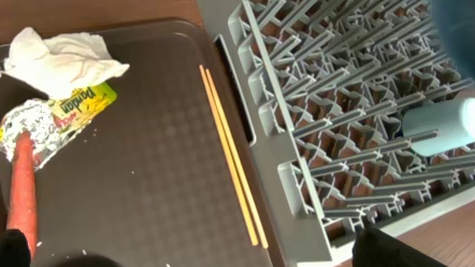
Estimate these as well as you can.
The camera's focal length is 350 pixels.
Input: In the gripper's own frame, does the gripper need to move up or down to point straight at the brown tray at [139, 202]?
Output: It's down in the gripper's frame.
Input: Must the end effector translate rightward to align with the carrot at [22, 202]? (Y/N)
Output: N
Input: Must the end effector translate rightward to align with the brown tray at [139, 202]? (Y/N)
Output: N
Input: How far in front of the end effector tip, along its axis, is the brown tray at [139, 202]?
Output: The brown tray at [139, 202] is 24.9 centimetres ahead.
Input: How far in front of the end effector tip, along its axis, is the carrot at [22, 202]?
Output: Approximately 20.6 centimetres.
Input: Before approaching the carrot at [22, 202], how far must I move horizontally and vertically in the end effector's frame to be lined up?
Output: Shift 17.1 centimetres left and 15.1 centimetres down.
